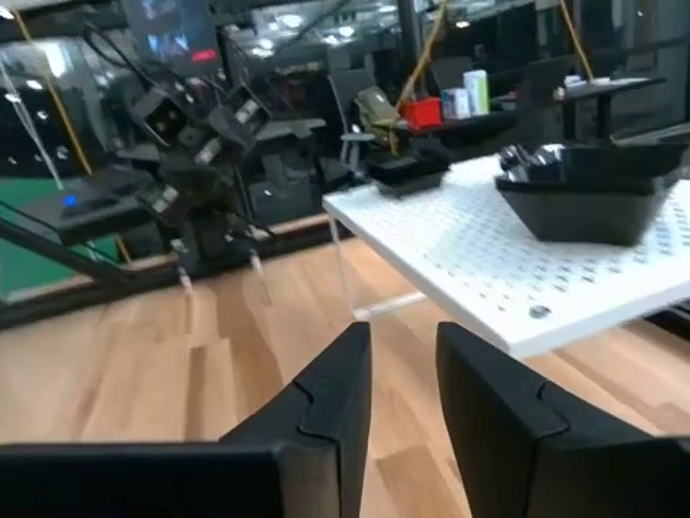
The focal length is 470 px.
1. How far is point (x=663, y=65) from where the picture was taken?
161.2 inches.
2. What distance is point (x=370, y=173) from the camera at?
17.7 inches.
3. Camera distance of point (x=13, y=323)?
26.8 inches.
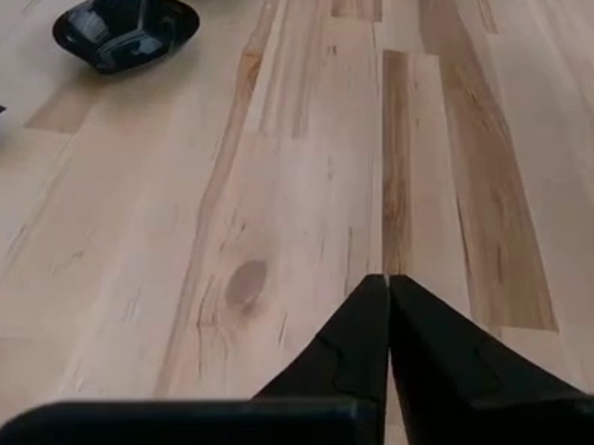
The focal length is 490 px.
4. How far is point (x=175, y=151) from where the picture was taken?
11.6 inches.
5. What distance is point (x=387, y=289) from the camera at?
3.7 inches.
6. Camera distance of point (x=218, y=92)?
13.0 inches.
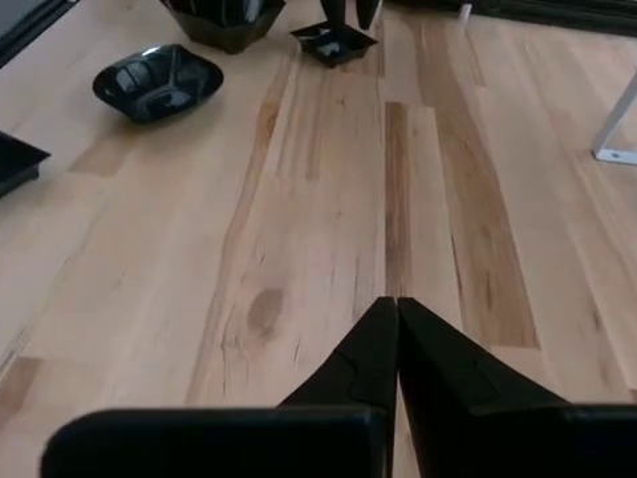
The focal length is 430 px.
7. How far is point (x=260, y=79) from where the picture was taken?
15.3 inches.
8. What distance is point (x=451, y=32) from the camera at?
18.8 inches.
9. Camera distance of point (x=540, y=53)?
18.2 inches.
